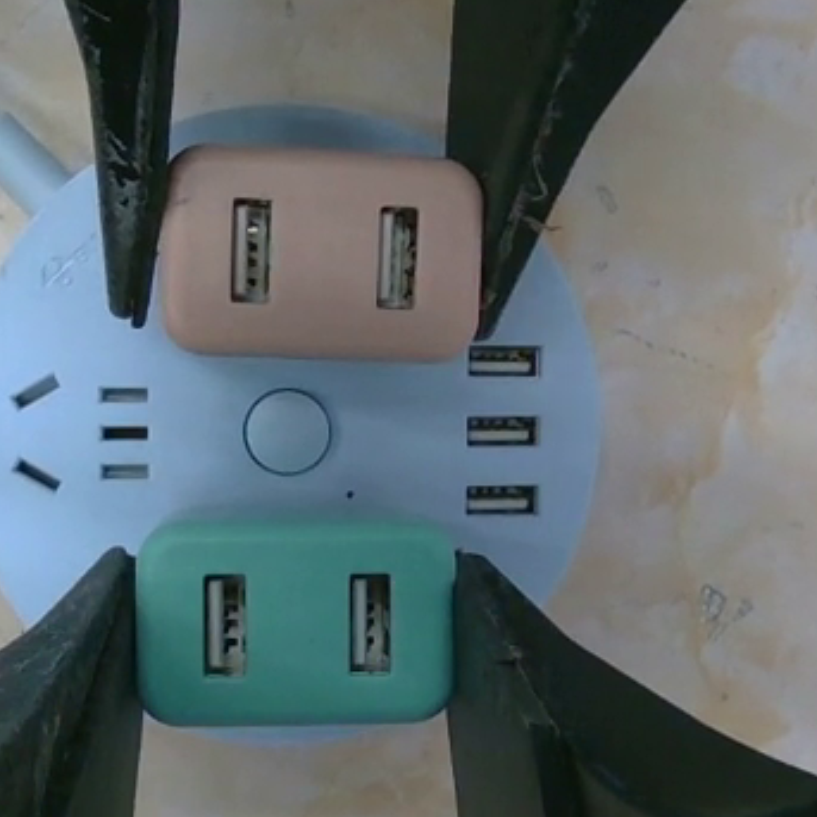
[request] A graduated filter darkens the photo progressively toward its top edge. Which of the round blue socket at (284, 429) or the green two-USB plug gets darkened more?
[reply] The round blue socket
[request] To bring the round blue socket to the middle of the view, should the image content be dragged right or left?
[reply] Right
